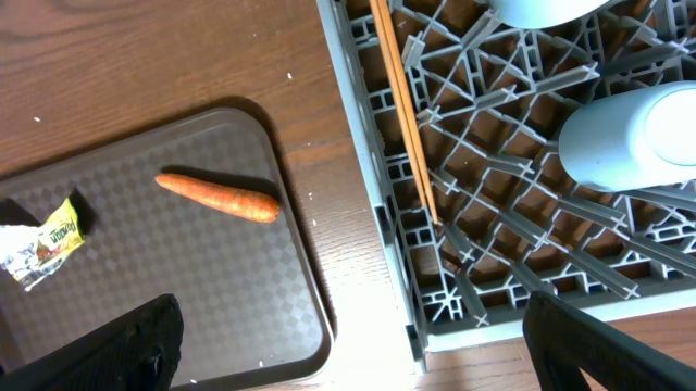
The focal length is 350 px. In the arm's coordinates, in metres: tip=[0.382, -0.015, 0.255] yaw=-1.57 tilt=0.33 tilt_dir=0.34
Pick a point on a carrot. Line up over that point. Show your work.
Carrot: at (247, 204)
Going straight down, the gripper lands at: (370, 215)
Offset right in the picture ≈ -0.124 m
Offset up in the picture ≈ -0.007 m, ignoring height (the point only appears above the landing spot because of the viewpoint)
Picture right, in the arm's axes = (cos(yaw), sin(yaw)) = (cos(-1.57), sin(-1.57)) = (0.001, -1.000)
Picture up, in the arm's axes = (-sin(yaw), cos(yaw)) = (1.000, 0.001)
Move = offset right · picture right + offset up · picture up = -0.124 · (0.001, -1.000) + (-0.007) · (1.000, 0.001) = (-0.007, 0.124) m
Goal = tip + move = (0.382, -0.015) + (-0.007, 0.124) = (0.375, 0.109) m
Length of the move = √((-0.007)² + 0.124²) = 0.124 m
Lined up already (within 0.02 m)? 0.124 ≥ 0.02, so no
